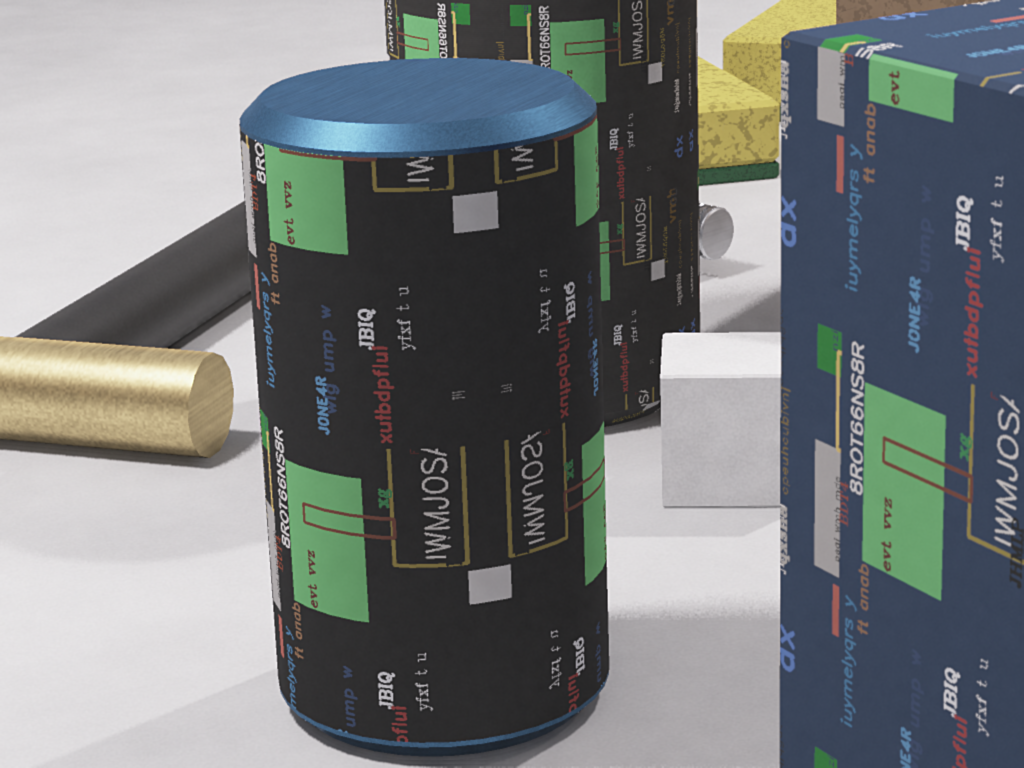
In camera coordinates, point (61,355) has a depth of 625 millimeters.
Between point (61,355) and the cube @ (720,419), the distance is 172 millimeters.
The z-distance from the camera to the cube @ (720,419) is 572 millimeters.
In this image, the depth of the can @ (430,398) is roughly 437 millimeters.
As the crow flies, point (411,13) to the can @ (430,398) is 196 millimeters.
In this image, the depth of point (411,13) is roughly 609 millimeters.
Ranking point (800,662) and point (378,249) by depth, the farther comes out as point (378,249).
